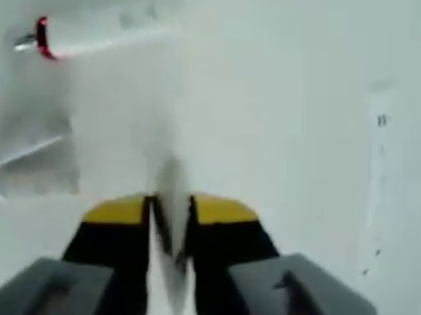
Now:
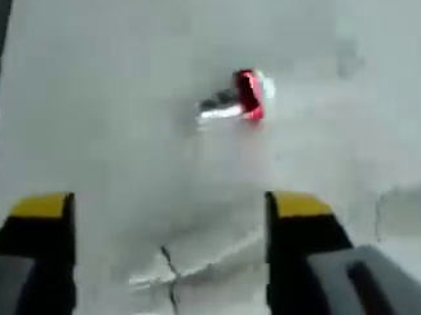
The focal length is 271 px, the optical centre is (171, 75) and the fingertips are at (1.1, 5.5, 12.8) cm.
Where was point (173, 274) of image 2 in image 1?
out of view
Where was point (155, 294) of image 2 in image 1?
out of view
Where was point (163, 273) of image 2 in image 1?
out of view
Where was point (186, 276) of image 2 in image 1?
[6, 166]
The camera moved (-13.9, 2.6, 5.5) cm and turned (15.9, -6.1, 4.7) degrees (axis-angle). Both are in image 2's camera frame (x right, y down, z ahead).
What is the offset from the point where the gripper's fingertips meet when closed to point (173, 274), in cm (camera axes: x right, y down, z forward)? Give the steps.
Match in image 1: out of view, so can't triangulate
Estimated depth ≈ 14.3 cm
Right of the camera ≈ 0.2 cm
Down from the camera ≈ 13.1 cm
Offset = (right, down, depth) - fingertips = (0.2, 13.1, 14.3) - (1.1, 5.5, 12.8) = (-0.9, 7.6, 1.5) cm
Between the fingers? no
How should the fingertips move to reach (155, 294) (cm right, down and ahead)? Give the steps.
Match in image 1: out of view, so can't triangulate
Estimated depth ≈ 13.8 cm
Right of the camera ≈ -1.0 cm
Down from the camera ≈ 14.9 cm
Offset = (right, down, depth) - fingertips = (-1.0, 14.9, 13.8) - (1.1, 5.5, 12.8) = (-2.1, 9.4, 1.0) cm
Between the fingers? no
